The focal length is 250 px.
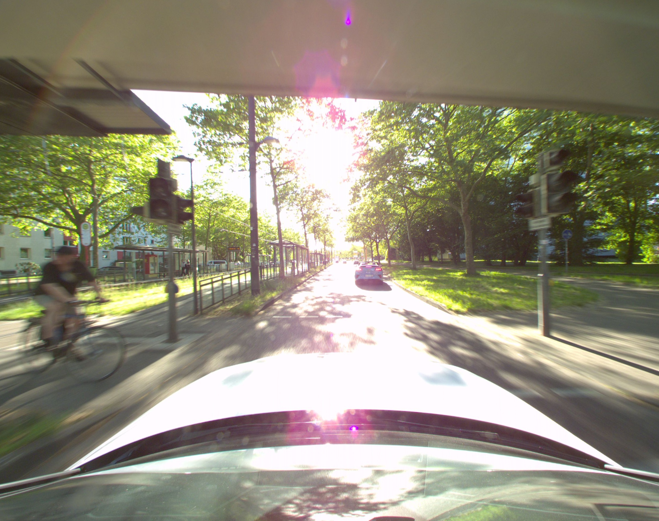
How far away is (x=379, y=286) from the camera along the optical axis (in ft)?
46.0

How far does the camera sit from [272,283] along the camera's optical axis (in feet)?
38.5

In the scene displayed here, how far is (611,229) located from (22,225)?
197 ft

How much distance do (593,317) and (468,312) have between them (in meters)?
2.63

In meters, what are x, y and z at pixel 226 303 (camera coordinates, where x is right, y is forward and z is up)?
(-3.61, 8.27, -1.47)

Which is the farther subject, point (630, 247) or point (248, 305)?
point (630, 247)

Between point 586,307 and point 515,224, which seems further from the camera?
point 515,224

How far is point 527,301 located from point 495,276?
28.6 ft

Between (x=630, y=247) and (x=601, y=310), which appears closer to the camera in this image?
(x=601, y=310)

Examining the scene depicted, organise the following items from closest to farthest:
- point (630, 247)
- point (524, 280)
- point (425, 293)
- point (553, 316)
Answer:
point (553, 316) < point (425, 293) < point (524, 280) < point (630, 247)

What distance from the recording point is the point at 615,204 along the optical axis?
2187 cm

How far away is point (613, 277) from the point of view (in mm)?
12360

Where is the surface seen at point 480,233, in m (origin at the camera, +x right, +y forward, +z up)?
(17.62, 29.58, 3.08)

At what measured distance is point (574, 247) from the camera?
808 inches

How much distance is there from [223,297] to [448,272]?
57.9ft

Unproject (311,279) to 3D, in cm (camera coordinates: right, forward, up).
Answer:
(-182, 1974, -160)

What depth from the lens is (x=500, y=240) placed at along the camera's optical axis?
82.3 ft

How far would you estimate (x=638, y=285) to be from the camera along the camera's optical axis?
32.9 ft

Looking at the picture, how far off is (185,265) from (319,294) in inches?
687

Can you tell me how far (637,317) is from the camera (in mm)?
5735

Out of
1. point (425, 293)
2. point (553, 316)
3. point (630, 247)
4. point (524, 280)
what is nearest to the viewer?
point (553, 316)

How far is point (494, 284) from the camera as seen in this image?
11127mm

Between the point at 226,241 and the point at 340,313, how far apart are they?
4927 centimetres
